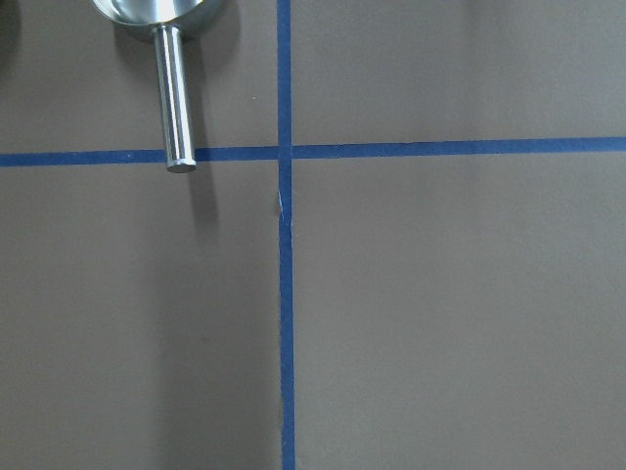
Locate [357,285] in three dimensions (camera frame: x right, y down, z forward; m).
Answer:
(0.032, 0.038, 0.332)

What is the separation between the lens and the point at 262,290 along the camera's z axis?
0.336 metres

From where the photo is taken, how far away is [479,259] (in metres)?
0.327

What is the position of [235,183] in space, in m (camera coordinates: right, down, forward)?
(-0.059, -0.037, 0.337)

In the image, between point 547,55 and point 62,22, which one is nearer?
point 547,55

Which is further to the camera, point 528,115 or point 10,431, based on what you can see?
point 10,431

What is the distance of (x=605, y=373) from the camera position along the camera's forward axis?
1.055 feet

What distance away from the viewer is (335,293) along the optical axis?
33.3cm

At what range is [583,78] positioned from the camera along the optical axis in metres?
0.323

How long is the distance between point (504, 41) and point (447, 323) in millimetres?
208

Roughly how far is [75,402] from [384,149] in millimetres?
302

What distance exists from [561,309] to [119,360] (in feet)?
1.075

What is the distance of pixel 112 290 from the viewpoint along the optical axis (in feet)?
1.124

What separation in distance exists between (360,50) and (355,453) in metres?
0.296

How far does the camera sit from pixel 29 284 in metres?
0.346

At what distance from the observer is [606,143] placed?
12.71 inches

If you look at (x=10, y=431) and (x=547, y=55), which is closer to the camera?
(x=547, y=55)

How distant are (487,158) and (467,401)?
17.7 centimetres

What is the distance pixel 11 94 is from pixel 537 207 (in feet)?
1.328

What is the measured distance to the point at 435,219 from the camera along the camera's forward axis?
0.329m

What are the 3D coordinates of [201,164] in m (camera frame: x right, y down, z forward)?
(-0.085, -0.052, 0.339)
